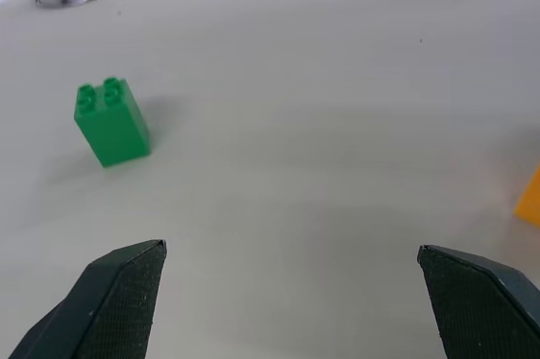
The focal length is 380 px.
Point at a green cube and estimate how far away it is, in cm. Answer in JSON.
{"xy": [111, 121], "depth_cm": 23.8}
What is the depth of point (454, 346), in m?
0.085
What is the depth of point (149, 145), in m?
0.268
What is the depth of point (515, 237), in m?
0.175
